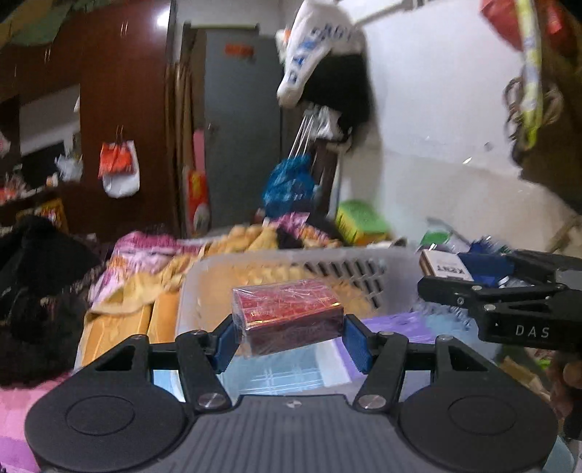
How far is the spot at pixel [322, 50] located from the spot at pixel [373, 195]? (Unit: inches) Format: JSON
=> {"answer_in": 29.1}
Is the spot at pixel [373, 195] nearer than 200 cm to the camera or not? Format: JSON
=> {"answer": true}
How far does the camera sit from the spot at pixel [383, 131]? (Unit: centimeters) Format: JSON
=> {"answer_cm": 111.1}
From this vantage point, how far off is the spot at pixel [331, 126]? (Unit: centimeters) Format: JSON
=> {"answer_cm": 126.8}
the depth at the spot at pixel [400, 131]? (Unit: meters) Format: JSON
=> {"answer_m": 1.007}
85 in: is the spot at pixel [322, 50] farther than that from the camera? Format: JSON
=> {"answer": false}
